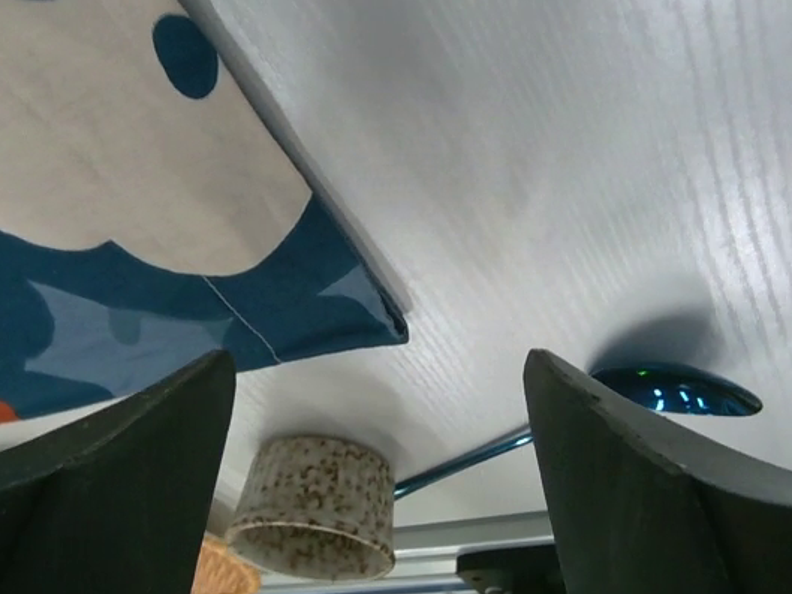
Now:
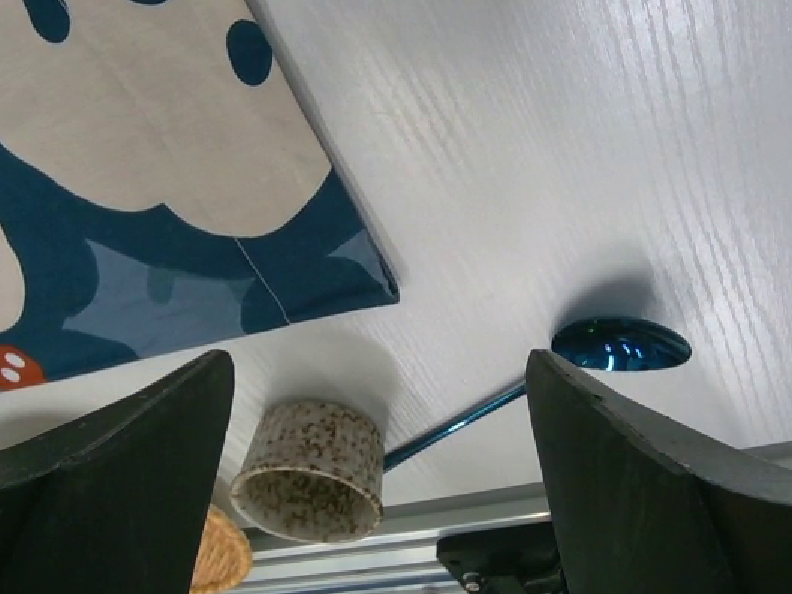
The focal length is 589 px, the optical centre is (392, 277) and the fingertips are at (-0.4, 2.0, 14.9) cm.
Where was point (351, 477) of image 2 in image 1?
[356, 530]
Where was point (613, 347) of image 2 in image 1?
[665, 392]
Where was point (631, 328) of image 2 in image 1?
[693, 377]
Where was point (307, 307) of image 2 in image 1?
[298, 346]
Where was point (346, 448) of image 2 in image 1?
[350, 493]
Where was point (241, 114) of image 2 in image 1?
[189, 134]
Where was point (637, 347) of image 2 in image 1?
[699, 397]
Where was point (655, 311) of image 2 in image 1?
[714, 350]
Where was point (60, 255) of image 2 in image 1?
[3, 297]
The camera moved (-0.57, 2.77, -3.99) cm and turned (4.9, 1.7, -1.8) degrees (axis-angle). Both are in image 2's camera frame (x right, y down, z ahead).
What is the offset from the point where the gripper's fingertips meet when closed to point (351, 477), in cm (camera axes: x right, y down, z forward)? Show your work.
In image 1: (356, 530)
Lens distortion: small
Without the rotation = (356, 530) rotated by (-4.9, -1.7, 1.8) degrees = (327, 591)
Shift in y = 591 - 477 = 114 px
Pixels from centre = 591 - 277 = 314 px
Depth = (focal length * move down - pixels from centre * move ahead) / shift = (589 * 2.77 - 314 * (-3.99)) / 114 = (1631.53 - (-1252.86)) / 114 = 2884.39 / 114 = 25.3 cm
Right of the camera = (x - centre x) * depth / focal length = (351 - 392) * 25.3 / 589 = -1.8 cm
Down from the camera = (y - centre y) * depth / focal length = (477 - 277) * 25.3 / 589 = 8.6 cm
From the fingertips = (right, down, depth) - fingertips = (-1.8, 8.6, 25.3) - (-0.4, 2.0, 14.9) = (-1.4, 6.6, 10.4) cm
Between the fingers? no
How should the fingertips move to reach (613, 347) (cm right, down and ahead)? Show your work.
In image 1: (665, 392)
Lens distortion: small
Without the rotation = (665, 392) rotated by (-4.9, -1.7, 1.8) degrees = (645, 452)
Shift in y = 452 - 347 = 105 px
Pixels from centre = 452 - 277 = 175 px
Depth = (focal length * move down - pixels from centre * move ahead) / shift = (589 * 2.77 - 175 * (-3.99)) / 105 = (1631.53 - (-698.25)) / 105 = 2329.78 / 105 = 22.2 cm
Right of the camera = (x - centre x) * depth / focal length = (613 - 392) * 22.2 / 589 = 8.3 cm
Down from the camera = (y - centre y) * depth / focal length = (347 - 277) * 22.2 / 589 = 2.6 cm
From the fingertips = (right, down, depth) - fingertips = (8.3, 2.6, 22.2) - (-0.4, 2.0, 14.9) = (8.7, 0.6, 7.3) cm
Between the fingers? no
